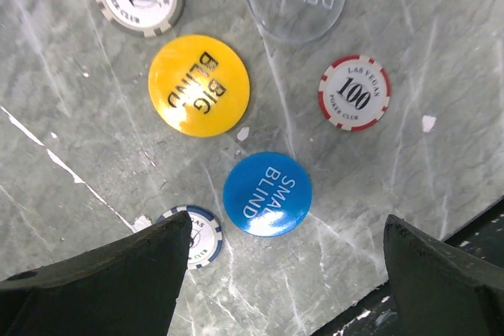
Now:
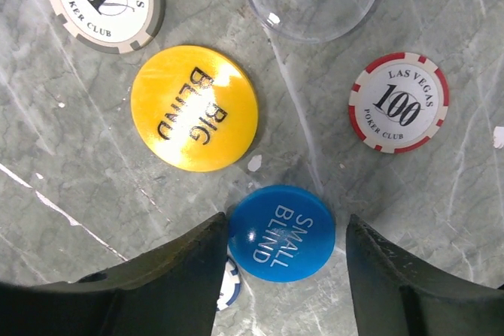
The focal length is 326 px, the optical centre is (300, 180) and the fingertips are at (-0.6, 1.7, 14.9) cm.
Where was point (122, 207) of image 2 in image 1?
[125, 167]
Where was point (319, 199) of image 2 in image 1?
[299, 164]
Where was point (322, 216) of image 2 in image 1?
[302, 178]
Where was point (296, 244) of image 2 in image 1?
[279, 202]
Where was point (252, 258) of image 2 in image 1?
[242, 213]
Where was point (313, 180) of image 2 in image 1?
[288, 150]
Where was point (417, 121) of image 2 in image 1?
[368, 106]
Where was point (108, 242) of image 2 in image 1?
[107, 200]
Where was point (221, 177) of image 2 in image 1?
[214, 144]
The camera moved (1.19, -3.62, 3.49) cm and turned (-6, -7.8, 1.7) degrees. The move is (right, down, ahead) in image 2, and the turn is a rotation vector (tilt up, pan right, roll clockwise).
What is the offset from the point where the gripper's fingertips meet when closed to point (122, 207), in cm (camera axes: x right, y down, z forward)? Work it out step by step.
In image 1: (125, 167)
Lens distortion: small
With the camera's turn undone = (125, 167) rotated by (6, 7.8, -1.7) degrees = (177, 139)
Shift in y = 139 − 207 = -68 px
Pixels from centre = 139 − 180 = -41 px
Depth = (focal length × move down − pixels from centre × move ahead) / shift = (326 × (-3.62) − (-41) × 3.49) / (-68) = (-1180.12 − (-143.09)) / (-68) = -1037.03 / (-68) = 15.3 cm
Right of the camera = (x − centre x) × depth / focal length = (122 − 300) × 15.3 / 326 = -8.4 cm
Down from the camera = (y − centre y) × depth / focal length = (207 − 180) × 15.3 / 326 = 1.3 cm
From the fingertips = (right, down, depth) − fingertips = (-8.4, 1.3, 15.3) − (-0.6, 1.7, 14.9) = (-7.8, -0.4, 0.4) cm
If I closed now, would that point be between the fingertips? no
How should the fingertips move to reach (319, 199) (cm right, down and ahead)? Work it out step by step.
In image 1: (299, 164)
Lens distortion: small
With the camera's turn undone = (299, 164) rotated by (6, 7.8, -1.7) degrees = (343, 128)
Shift in y = 128 − 199 = -71 px
Pixels from centre = 128 − 180 = -52 px
Depth = (focal length × move down − pixels from centre × move ahead) / shift = (326 × (-3.62) − (-52) × 3.49) / (-71) = (-1180.12 − (-181.48)) / (-71) = -998.64 / (-71) = 14.1 cm
Right of the camera = (x − centre x) × depth / focal length = (319 − 300) × 14.1 / 326 = 0.8 cm
Down from the camera = (y − centre y) × depth / focal length = (199 − 180) × 14.1 / 326 = 0.8 cm
From the fingertips = (right, down, depth) − fingertips = (0.8, 0.8, 14.1) − (-0.6, 1.7, 14.9) = (1.4, -0.9, -0.8) cm
If I closed now, would that point be between the fingertips? maybe
